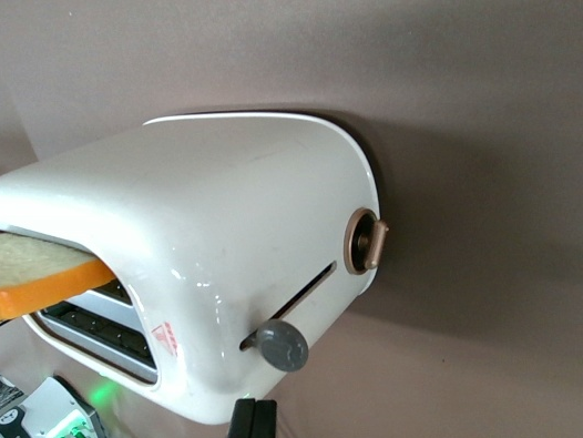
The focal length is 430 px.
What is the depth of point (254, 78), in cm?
29.3
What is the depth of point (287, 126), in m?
0.253
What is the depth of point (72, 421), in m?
0.925
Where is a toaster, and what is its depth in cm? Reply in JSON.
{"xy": [233, 224], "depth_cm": 18.1}
